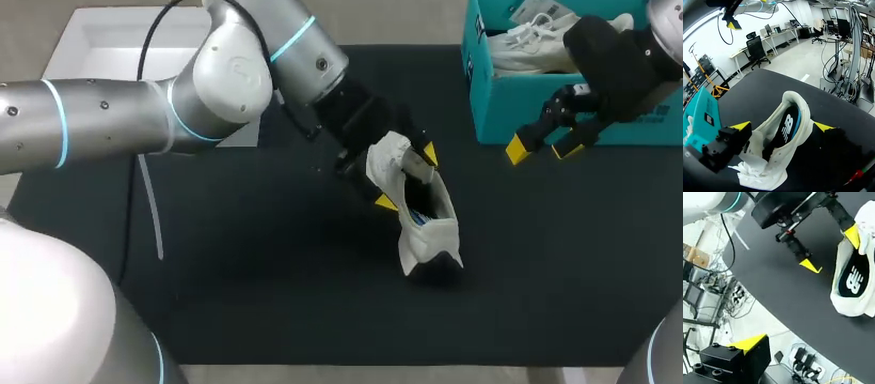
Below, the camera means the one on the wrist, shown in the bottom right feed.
depth order the surface at (x=800, y=289) vs the surface at (x=732, y=339) - farther - the surface at (x=732, y=339)
larger camera distance the surface at (x=782, y=194) or the surface at (x=815, y=349) - the surface at (x=815, y=349)
shallower of the surface at (x=758, y=326) and the surface at (x=857, y=293) - the surface at (x=857, y=293)
estimated 3D distance, the surface at (x=732, y=339) to the surface at (x=815, y=349) - 164.4 cm
depth of the surface at (x=763, y=337) - 12.0 cm
the surface at (x=758, y=326) → the surface at (x=800, y=289) length - 124.8 cm
the surface at (x=763, y=337) to the surface at (x=857, y=293) dist - 25.3 cm
